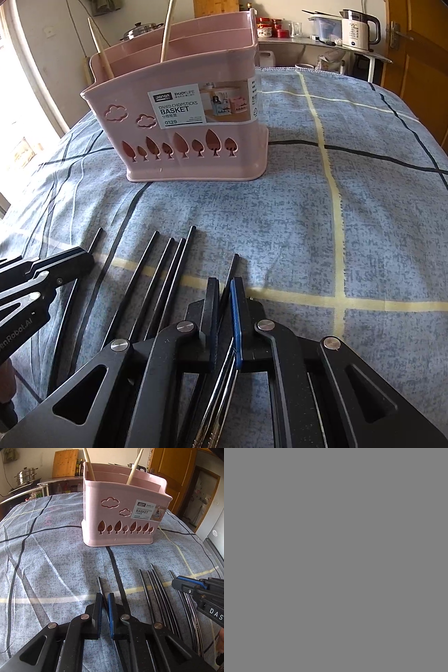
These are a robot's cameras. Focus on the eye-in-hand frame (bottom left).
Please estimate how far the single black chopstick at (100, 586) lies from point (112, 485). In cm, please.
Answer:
Approximately 13.0 centimetres.
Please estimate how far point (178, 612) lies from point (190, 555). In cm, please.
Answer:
Approximately 16.3 centimetres.
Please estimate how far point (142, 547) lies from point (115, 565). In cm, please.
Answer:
Approximately 7.5 centimetres.
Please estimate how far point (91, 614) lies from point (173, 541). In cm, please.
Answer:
Approximately 25.8 centimetres.
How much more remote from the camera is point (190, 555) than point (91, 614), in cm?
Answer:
by 13.9 centimetres
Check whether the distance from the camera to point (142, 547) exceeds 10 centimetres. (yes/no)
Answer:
Yes.
